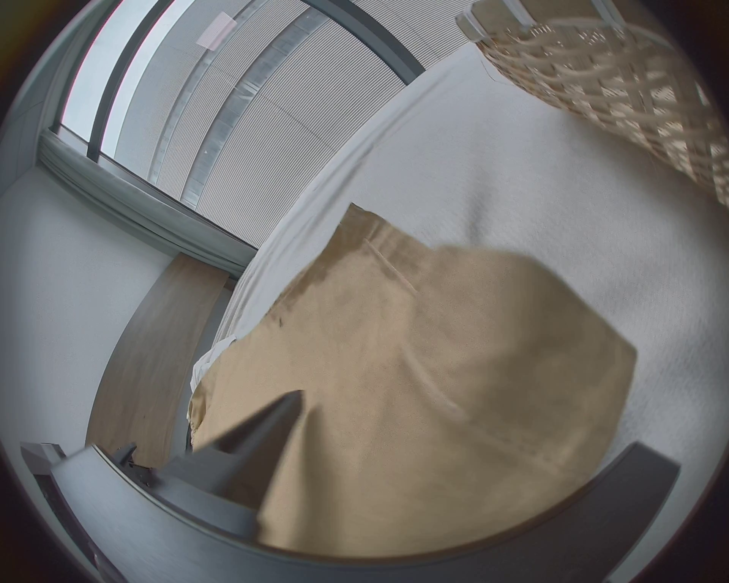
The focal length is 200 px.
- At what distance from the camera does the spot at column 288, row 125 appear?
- Around 78 centimetres.
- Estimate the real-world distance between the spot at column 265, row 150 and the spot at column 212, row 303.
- Around 92 centimetres.
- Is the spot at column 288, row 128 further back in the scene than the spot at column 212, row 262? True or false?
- False.
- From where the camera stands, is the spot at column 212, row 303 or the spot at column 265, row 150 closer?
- The spot at column 265, row 150.
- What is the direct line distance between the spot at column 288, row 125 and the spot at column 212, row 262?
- Around 95 centimetres.
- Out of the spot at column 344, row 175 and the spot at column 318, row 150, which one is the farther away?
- The spot at column 318, row 150.
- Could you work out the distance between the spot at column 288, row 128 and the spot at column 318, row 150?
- Around 20 centimetres.
